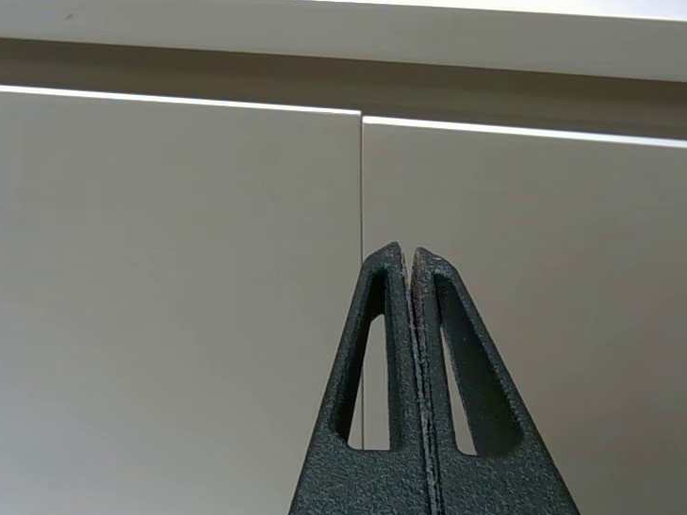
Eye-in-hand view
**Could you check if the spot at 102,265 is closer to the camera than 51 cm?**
yep

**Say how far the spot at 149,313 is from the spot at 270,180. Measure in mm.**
145 mm

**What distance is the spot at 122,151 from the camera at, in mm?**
311 mm

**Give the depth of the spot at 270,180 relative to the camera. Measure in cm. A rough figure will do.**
31 cm

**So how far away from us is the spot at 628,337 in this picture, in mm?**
336 mm

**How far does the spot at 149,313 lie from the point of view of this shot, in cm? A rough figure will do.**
39 cm

